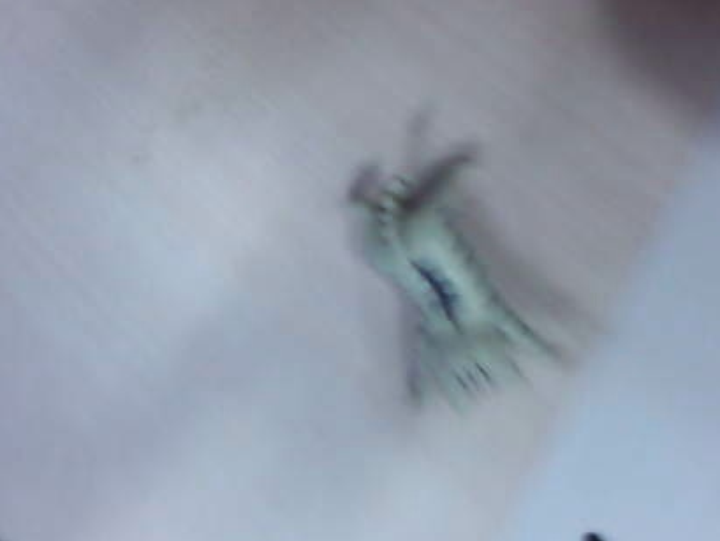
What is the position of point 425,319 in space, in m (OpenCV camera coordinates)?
(0.016, 0.012, 0.200)

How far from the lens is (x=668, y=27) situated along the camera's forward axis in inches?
7.21

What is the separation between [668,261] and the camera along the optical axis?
18.8cm

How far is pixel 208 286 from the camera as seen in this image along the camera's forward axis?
21.0cm

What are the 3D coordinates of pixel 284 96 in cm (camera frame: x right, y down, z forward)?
(-1.9, -4.4, 20.1)

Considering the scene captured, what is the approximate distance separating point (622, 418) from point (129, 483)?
0.13m

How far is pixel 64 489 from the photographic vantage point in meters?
0.22

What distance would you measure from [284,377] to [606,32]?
0.12 meters

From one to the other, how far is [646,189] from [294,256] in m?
0.09

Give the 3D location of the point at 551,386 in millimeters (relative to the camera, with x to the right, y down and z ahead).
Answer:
(47, 28, 195)

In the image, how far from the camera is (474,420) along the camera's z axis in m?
0.20

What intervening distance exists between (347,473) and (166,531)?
53 mm

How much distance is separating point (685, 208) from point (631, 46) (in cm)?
4.0

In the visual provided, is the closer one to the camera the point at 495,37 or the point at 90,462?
the point at 495,37

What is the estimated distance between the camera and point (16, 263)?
21.9 cm

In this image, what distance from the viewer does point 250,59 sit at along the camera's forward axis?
20.2cm

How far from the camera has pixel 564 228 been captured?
191mm

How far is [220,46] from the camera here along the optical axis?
20.3 centimetres

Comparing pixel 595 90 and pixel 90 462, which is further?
pixel 90 462

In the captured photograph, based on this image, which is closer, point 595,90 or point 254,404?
point 595,90

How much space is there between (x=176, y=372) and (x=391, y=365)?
2.26 inches
